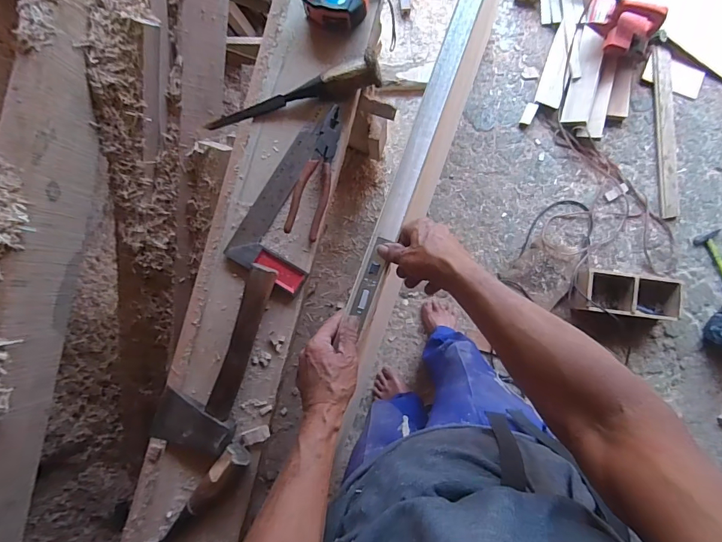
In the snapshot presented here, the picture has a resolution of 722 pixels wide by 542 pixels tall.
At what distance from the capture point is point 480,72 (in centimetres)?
129.9

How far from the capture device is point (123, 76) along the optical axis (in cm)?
70.4

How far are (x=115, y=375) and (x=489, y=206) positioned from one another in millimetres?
1199

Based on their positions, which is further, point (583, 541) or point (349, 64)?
point (349, 64)

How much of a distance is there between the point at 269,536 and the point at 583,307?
1.101 metres

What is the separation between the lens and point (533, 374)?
34.4 centimetres

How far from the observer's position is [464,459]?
390 mm

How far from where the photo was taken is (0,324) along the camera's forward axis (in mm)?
628

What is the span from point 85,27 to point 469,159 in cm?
99.0

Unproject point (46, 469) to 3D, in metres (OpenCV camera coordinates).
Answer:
(-0.825, 0.528, 1.134)

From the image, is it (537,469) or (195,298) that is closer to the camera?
(537,469)

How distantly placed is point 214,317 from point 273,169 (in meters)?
0.234

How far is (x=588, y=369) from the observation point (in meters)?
0.302

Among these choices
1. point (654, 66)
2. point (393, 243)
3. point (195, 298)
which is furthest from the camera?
point (654, 66)

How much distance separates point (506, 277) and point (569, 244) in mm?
228

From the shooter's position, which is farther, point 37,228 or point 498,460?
point 37,228

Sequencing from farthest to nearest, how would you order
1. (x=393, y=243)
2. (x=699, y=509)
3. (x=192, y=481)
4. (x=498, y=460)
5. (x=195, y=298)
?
(x=195, y=298) → (x=192, y=481) → (x=393, y=243) → (x=498, y=460) → (x=699, y=509)

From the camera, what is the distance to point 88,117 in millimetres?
714

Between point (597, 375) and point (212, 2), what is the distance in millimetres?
811

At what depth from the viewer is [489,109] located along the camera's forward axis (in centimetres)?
129.9

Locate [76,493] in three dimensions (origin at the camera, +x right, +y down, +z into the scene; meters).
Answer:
(-0.785, 0.621, 1.182)

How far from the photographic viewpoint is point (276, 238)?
61.6cm

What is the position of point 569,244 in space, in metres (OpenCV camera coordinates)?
(0.675, -0.084, 1.251)
